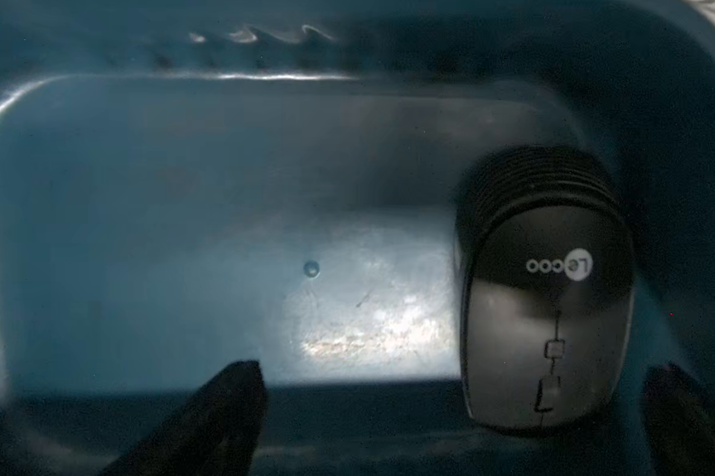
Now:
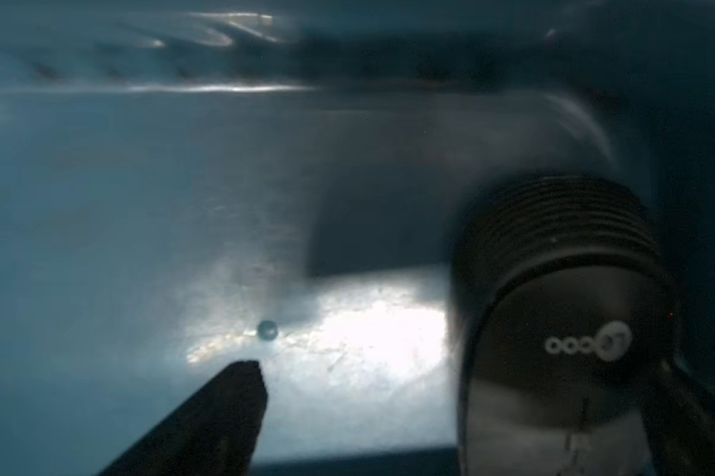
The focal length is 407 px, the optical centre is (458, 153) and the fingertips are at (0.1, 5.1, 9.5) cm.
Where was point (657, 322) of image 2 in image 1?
[612, 251]
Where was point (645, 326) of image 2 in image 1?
[602, 254]
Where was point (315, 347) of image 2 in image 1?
[348, 285]
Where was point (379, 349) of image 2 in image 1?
[398, 288]
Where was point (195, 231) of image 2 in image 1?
[261, 188]
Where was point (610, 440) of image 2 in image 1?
[580, 352]
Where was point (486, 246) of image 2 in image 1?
[482, 194]
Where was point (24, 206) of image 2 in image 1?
[135, 164]
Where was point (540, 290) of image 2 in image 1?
[522, 223]
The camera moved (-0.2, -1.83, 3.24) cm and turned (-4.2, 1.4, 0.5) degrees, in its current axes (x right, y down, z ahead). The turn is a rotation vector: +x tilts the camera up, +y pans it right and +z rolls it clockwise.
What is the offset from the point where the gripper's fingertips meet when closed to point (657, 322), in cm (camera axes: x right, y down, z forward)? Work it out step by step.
In image 1: (612, 251)
Lens distortion: small
Without the rotation = (612, 251) rotated by (4.2, -1.4, -0.5) degrees = (599, 218)
Disparity in y = 218 − 322 = -104 px
Pixels from centre = 218 − 153 = 65 px
Depth = (focal length × move down − pixels from centre × move ahead) / disparity = (407 × (-1.83) − 65 × 3.24) / (-104) = (-744.81 − 210.6) / (-104) = -955.41 / (-104) = 9.2 cm
Right of the camera ≈ 4.5 cm
Down from the camera ≈ 3.6 cm
Offset = (right, down, depth) − fingertips = (4.5, 3.6, 9.2) − (0.1, 5.1, 9.5) = (4.4, -1.5, -0.3) cm
Between the fingers? maybe
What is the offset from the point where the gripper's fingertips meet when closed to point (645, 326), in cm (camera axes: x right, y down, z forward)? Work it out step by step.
In image 1: (602, 254)
Lens distortion: small
Without the rotation = (602, 254) rotated by (4.2, -1.4, -0.5) degrees = (590, 221)
Disparity in y = 221 − 326 = -105 px
Pixels from centre = 221 − 153 = 68 px
Depth = (focal length × move down − pixels from centre × move ahead) / disparity = (407 × (-1.83) − 68 × 3.24) / (-105) = (-744.81 − 220.32) / (-105) = -965.13 / (-105) = 9.2 cm
Right of the camera ≈ 4.2 cm
Down from the camera ≈ 3.7 cm
Offset = (right, down, depth) − fingertips = (4.2, 3.7, 9.2) − (0.1, 5.1, 9.5) = (4.1, -1.4, -0.3) cm
Between the fingers? maybe
